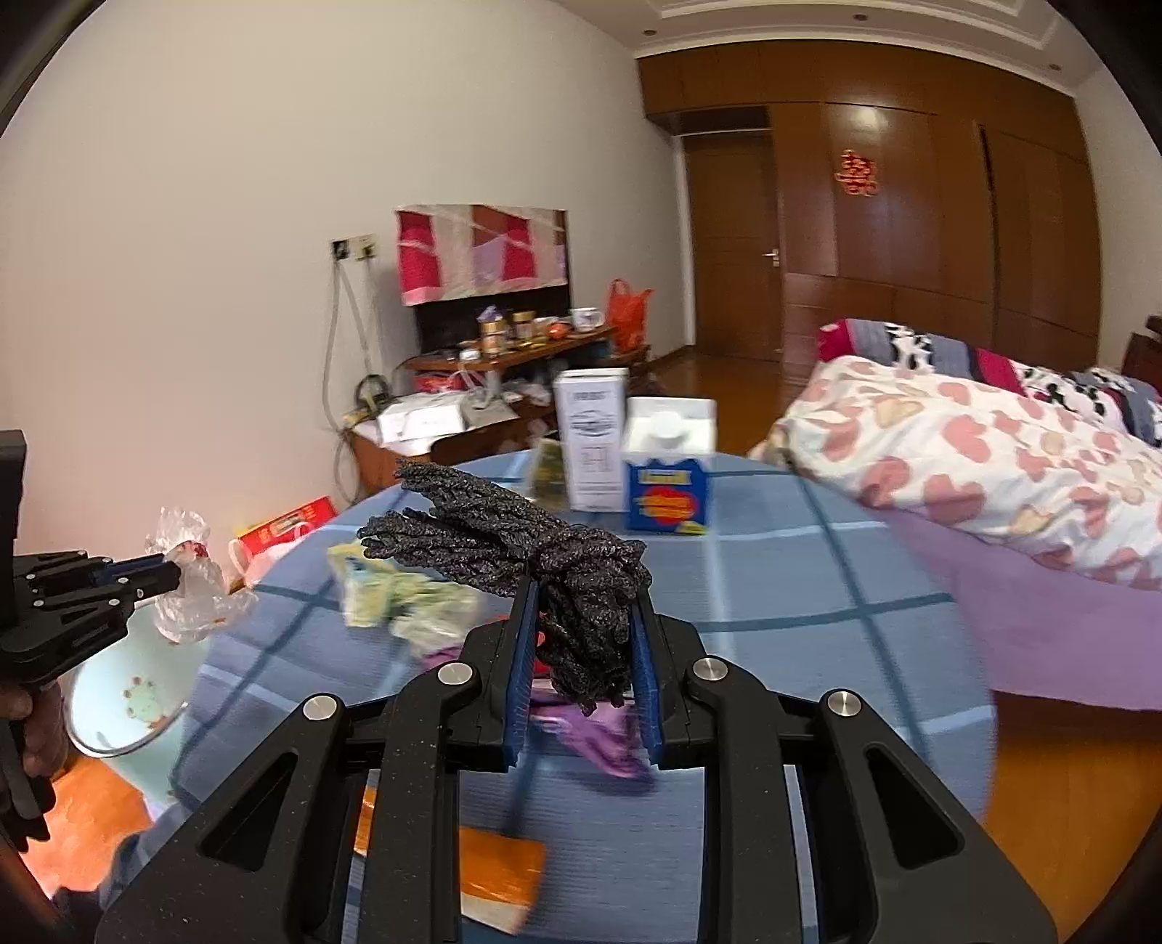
How wide should I open the fingers to get around the milk carton at pixel (672,434)?
=> Approx. 0.071 m
How long is the milk carton at pixel (672,434)?
=> Approx. 0.115 m
